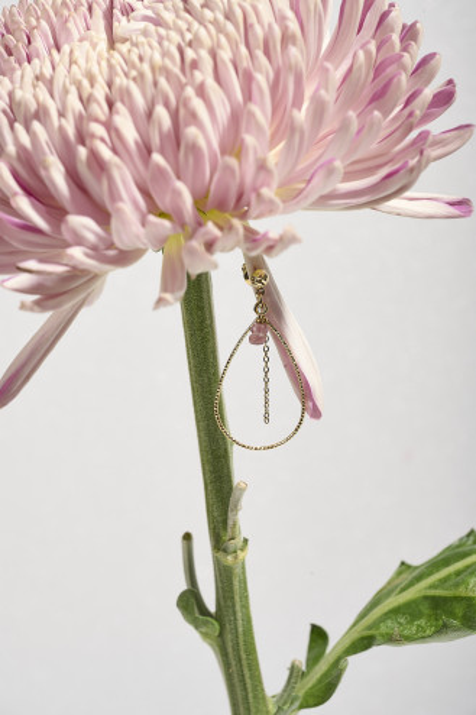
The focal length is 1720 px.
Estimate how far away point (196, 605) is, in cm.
50.7
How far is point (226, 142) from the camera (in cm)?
42.6
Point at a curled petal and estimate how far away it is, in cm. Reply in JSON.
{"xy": [292, 342], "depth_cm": 45.9}
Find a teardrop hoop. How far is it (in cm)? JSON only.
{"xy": [224, 372], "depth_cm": 47.6}
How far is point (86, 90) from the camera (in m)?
0.438
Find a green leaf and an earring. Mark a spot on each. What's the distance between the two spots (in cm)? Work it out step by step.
Green leaf: pixel (197, 617), depth ≈ 50.2 cm
Earring: pixel (261, 339), depth ≈ 46.2 cm
Offset across the image ≈ 8.3 cm
Depth offset = 50.2 - 46.2 = 4.0 cm
Total distance = √(offset across the image² + depth offset²) = √(8.3² + 4.0²) = 9.2 cm
